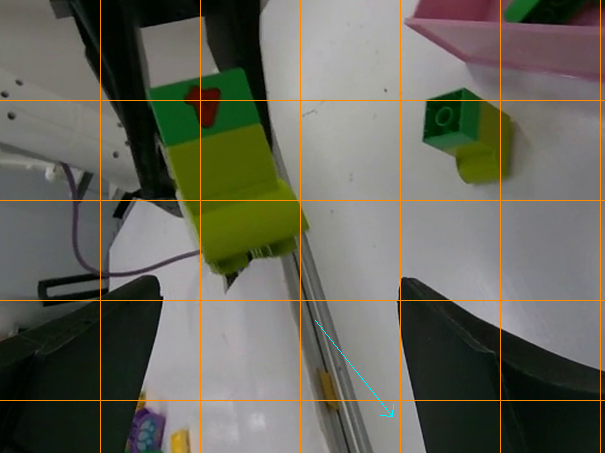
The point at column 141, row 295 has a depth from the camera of 13.0 centimeters.
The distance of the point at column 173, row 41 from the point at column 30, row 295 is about 213.3 centimeters.
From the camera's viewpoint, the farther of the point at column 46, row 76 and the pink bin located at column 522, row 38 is the point at column 46, row 76.
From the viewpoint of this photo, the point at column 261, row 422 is 49.9 centimeters away.
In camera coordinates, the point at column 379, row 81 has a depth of 46.3 centimeters.
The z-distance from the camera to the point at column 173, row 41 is 74.4 centimeters.
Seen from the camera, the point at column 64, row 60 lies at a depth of 69.9 centimeters.
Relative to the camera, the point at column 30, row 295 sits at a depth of 237.6 centimeters.
